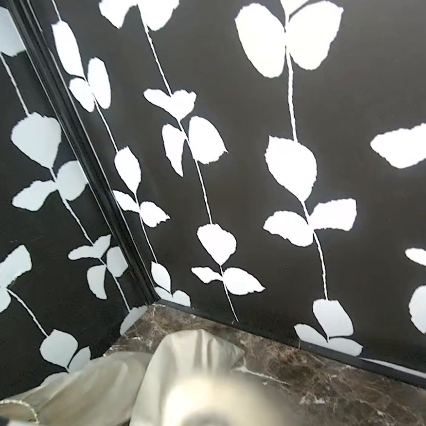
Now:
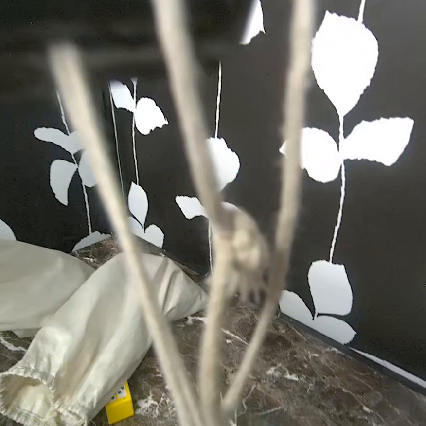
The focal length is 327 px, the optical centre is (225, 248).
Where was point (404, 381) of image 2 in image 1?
[407, 377]
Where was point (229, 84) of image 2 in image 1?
[211, 187]
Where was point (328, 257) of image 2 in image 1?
[324, 296]
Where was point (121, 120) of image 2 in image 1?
[130, 219]
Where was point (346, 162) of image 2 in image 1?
[316, 231]
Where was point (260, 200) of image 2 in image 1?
[259, 262]
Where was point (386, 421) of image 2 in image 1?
[397, 419]
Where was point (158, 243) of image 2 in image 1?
[186, 303]
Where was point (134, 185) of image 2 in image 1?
[154, 263]
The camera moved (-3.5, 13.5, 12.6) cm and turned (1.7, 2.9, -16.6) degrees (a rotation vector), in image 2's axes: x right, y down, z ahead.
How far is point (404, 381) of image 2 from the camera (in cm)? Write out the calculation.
In image 1: (407, 377)
Lens distortion: small, but non-square pixels can throw off triangulation
Depth by eye ≈ 45.4 cm
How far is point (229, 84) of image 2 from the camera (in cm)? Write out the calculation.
In image 1: (211, 187)
Lens distortion: small, but non-square pixels can throw off triangulation
Depth by eye ≈ 50.0 cm
